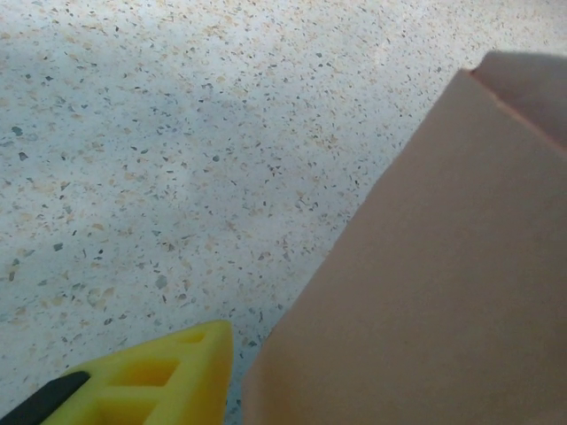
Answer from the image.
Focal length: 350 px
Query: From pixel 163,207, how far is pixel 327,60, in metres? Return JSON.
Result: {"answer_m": 0.147}
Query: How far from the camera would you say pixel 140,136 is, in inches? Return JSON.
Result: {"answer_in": 6.1}
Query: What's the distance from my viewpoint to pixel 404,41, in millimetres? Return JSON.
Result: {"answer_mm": 267}
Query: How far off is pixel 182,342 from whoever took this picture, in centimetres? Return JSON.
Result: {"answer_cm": 7.6}
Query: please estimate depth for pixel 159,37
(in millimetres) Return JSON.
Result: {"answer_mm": 182}
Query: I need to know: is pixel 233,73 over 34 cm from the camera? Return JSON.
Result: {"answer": false}
